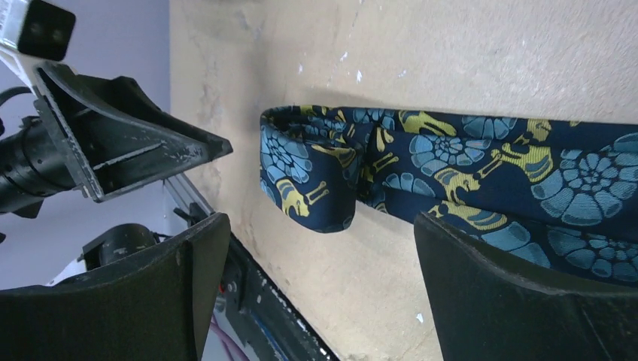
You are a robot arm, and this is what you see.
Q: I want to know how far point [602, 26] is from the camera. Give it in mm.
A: Estimated at 123 mm.
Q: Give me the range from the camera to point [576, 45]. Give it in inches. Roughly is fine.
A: The depth is 5 in.
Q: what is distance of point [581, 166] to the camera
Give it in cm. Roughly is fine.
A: Roughly 13 cm from the viewpoint.
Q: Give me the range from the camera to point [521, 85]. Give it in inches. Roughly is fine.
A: It's 6 in away.
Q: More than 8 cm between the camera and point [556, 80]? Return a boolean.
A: True
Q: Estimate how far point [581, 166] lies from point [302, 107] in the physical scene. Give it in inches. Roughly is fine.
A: Best guess: 7 in.
